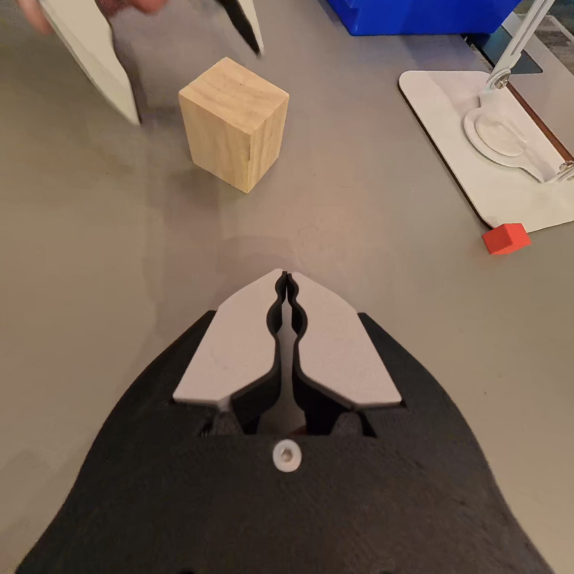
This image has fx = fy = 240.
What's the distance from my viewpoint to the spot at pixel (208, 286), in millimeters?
160mm

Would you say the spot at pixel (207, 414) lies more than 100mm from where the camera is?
no

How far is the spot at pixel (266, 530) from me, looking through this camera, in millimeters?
41mm

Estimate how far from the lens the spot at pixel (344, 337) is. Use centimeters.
8.4cm

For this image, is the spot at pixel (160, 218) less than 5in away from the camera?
no

